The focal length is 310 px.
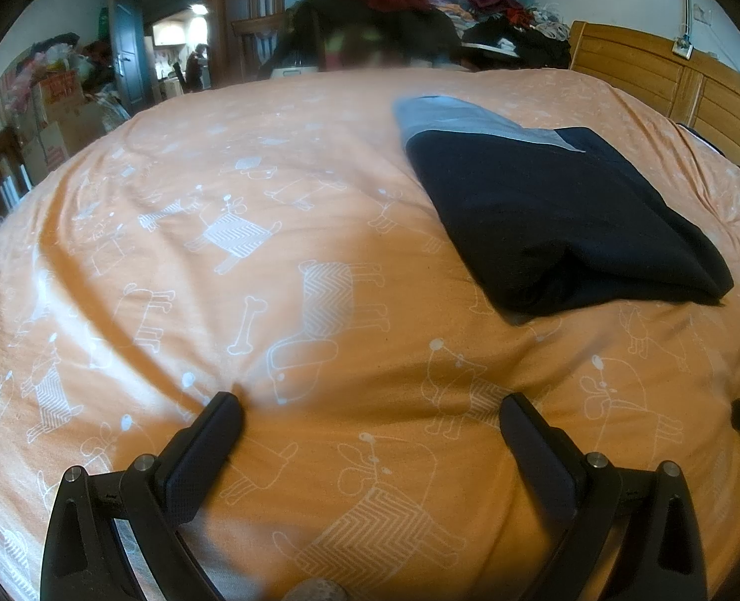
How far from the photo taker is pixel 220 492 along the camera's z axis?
0.080 meters

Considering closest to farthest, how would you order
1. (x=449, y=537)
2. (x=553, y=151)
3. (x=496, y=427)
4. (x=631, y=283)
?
(x=449, y=537)
(x=496, y=427)
(x=631, y=283)
(x=553, y=151)

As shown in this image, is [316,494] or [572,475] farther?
[316,494]

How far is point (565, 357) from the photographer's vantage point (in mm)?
119

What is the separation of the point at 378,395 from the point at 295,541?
6.1 centimetres

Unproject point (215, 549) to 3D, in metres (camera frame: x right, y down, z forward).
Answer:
(-0.050, 0.080, 0.065)

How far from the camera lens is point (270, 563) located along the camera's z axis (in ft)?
0.214

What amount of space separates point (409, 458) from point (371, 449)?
1.4 centimetres

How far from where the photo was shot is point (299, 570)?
66 millimetres

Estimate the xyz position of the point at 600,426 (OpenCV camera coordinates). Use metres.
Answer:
(0.095, 0.051, 0.093)

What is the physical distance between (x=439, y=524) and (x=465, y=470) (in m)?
0.022

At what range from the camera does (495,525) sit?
0.245ft

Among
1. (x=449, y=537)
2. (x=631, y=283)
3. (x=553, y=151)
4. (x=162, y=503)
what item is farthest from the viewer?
(x=553, y=151)

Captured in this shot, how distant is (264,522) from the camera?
0.075 m

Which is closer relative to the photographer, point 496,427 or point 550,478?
point 550,478

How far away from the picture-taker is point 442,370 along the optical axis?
0.118 m

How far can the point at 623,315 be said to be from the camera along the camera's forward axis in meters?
0.135

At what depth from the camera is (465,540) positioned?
0.072m

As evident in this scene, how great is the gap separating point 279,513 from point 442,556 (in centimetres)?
5.4

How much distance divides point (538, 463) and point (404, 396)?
5.5 cm

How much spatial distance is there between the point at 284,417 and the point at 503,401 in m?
0.083

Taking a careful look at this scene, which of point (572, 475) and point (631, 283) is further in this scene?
point (631, 283)

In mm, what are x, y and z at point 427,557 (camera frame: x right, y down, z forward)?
(18, 79, 69)
